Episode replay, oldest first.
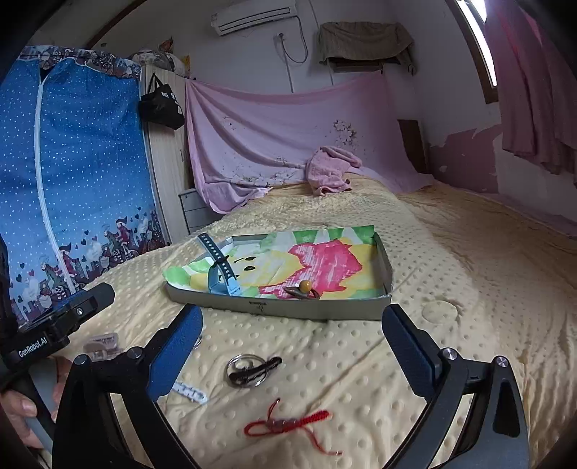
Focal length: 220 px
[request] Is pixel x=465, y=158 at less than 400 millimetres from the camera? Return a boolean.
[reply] false
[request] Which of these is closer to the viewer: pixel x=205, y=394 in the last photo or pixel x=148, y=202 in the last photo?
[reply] pixel x=205, y=394 in the last photo
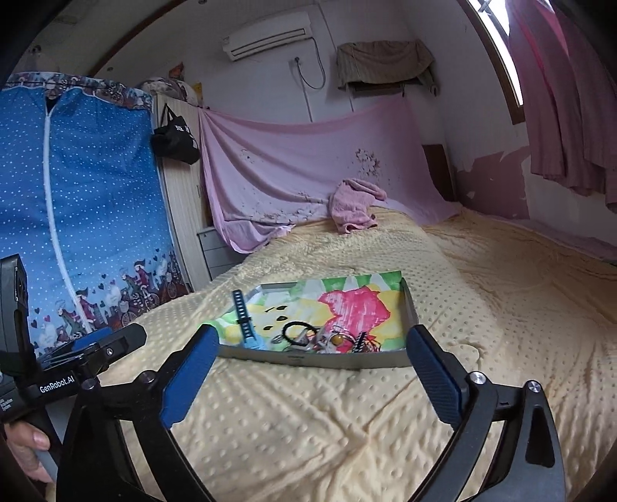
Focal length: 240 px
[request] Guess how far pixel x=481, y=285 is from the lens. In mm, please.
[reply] approx. 513 millimetres
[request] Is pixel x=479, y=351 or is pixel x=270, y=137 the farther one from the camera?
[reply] pixel x=270, y=137
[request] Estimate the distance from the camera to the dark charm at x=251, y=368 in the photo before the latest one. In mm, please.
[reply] approx. 196 millimetres
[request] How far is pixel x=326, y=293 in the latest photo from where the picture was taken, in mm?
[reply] approx. 520 millimetres
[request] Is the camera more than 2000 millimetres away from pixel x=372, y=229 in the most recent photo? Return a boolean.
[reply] false
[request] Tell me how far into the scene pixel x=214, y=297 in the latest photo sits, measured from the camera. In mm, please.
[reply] approx. 582 millimetres
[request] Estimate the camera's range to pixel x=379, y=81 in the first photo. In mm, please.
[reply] approx. 1341 millimetres
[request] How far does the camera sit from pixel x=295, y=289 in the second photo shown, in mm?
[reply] approx. 552 millimetres
